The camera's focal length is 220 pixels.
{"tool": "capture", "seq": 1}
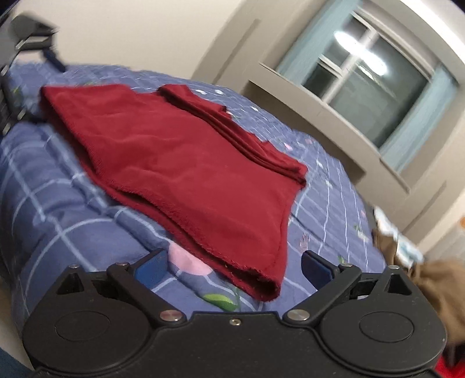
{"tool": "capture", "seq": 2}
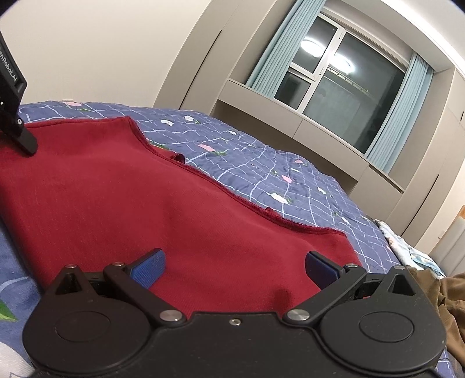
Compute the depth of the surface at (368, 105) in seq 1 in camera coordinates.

2.052 meters

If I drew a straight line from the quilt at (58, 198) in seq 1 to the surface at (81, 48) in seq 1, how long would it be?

1.337 meters

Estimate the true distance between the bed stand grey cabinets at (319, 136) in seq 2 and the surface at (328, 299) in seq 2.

1.730 meters

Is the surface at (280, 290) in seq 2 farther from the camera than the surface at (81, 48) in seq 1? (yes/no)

no

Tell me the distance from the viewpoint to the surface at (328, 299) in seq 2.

0.065 meters

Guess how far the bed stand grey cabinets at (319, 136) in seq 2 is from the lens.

1.582 meters

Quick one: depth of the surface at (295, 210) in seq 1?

0.362 meters

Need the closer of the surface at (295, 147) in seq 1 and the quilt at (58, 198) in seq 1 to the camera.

the quilt at (58, 198) in seq 1

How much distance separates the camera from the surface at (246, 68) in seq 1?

1.726 meters

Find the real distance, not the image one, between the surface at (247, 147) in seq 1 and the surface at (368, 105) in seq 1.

2.462 meters

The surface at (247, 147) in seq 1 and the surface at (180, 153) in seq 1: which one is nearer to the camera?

the surface at (180, 153) in seq 1

